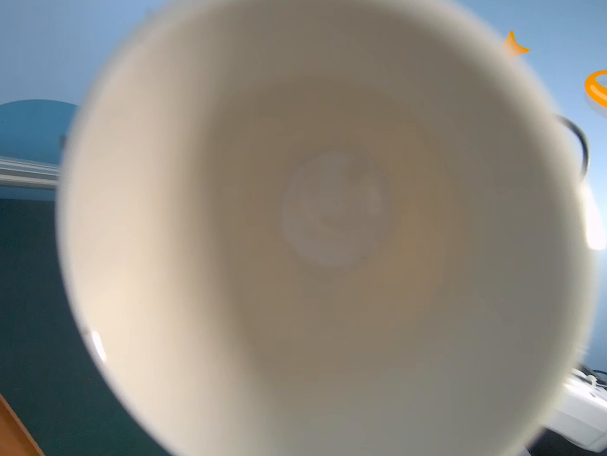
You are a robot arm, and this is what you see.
**What's the camera depth reading for the point at column 46, row 185? Roughly is fine.**
approximately 49 cm

**Distance from camera: which is greater, the point at column 81, row 424 or the point at column 5, row 255?**
the point at column 5, row 255

**Which of these is closer to the viewer: the point at column 44, row 115 or the point at column 593, row 147?**
the point at column 44, row 115

**quick q: the point at column 549, row 71 under 200 cm from the cam?**
yes

**distance from camera to the point at column 568, row 1? Roughly is fine.**
approximately 61 cm

